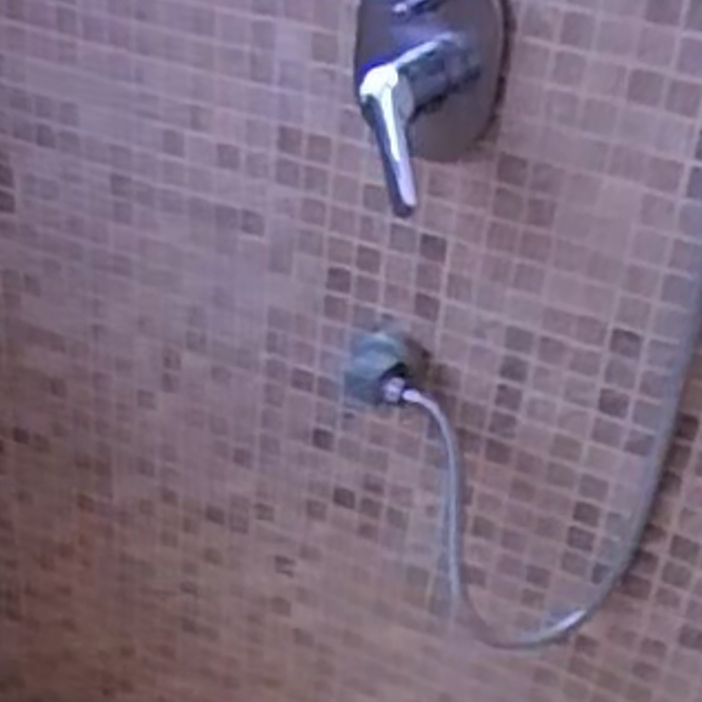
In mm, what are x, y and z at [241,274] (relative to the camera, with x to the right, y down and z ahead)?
(-96, -66, 1160)

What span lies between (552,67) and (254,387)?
1.344ft

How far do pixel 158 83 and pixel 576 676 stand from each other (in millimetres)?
640

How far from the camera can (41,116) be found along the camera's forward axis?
1149mm

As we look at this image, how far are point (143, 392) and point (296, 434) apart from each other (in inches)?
6.42

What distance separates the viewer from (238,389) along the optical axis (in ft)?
4.039

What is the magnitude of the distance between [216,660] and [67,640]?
0.198 m

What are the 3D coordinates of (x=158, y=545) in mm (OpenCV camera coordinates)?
(-199, 201, 1357)

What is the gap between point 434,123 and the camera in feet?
3.396

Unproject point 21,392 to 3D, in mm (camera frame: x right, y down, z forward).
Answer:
(-337, 42, 1336)

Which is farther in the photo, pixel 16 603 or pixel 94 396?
pixel 16 603

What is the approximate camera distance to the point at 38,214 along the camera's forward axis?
1.211 m

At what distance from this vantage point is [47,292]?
1260 millimetres

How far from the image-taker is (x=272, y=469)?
1.258m

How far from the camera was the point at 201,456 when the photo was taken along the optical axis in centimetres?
128.7

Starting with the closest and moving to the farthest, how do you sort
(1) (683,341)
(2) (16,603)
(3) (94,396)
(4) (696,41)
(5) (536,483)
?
(4) (696,41) → (1) (683,341) → (5) (536,483) → (3) (94,396) → (2) (16,603)

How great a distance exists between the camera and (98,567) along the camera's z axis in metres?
1.410

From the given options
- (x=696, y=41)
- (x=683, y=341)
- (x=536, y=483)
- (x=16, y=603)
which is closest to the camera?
(x=696, y=41)

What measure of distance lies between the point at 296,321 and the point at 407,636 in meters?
0.341

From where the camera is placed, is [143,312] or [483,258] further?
[143,312]

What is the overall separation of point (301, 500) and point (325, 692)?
23.2 cm

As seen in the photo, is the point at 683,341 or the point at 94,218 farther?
the point at 94,218

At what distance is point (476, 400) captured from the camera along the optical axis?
1130 millimetres
